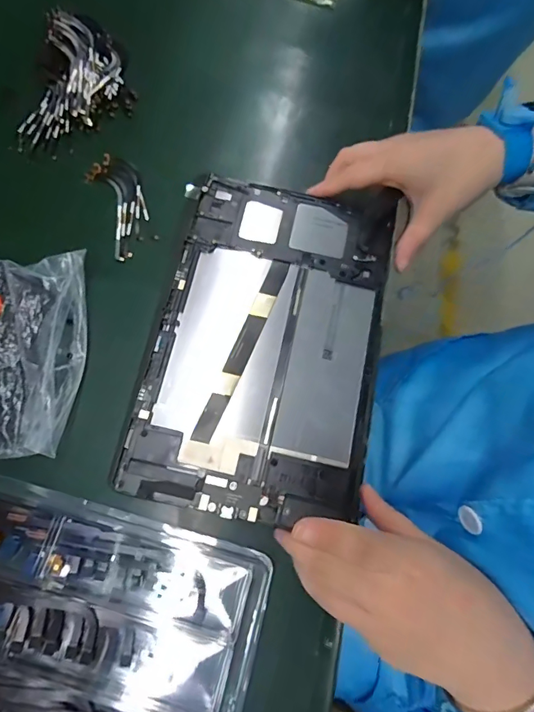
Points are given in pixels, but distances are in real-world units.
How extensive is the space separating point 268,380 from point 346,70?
326 millimetres

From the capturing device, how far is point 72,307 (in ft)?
1.021

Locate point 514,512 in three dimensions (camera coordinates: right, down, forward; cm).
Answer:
(14.8, 9.4, 25.8)

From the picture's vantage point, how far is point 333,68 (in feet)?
1.354

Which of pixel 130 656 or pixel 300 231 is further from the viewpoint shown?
pixel 300 231

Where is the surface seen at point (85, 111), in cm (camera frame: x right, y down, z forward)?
(-15.6, -21.0, 36.9)

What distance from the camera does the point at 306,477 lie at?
10.70 inches

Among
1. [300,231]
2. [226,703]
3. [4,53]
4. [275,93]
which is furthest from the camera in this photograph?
[4,53]

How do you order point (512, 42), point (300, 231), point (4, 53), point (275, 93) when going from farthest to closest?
1. point (4, 53)
2. point (512, 42)
3. point (275, 93)
4. point (300, 231)

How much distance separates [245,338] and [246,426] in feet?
0.196

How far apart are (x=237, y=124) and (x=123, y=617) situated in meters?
0.393

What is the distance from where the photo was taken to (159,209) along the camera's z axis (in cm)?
35.2

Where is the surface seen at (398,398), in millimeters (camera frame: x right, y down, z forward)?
(130, 42, 425)

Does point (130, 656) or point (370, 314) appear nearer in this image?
point (130, 656)

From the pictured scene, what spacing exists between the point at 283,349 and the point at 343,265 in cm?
8.0

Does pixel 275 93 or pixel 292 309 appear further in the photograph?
pixel 275 93

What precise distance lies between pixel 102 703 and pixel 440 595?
195 millimetres

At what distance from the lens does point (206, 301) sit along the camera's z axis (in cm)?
36.8

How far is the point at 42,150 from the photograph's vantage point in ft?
1.174

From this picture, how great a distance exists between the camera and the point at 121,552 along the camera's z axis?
0.875 ft

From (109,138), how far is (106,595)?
349mm

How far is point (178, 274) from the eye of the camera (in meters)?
0.308

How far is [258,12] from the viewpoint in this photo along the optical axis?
0.419 metres
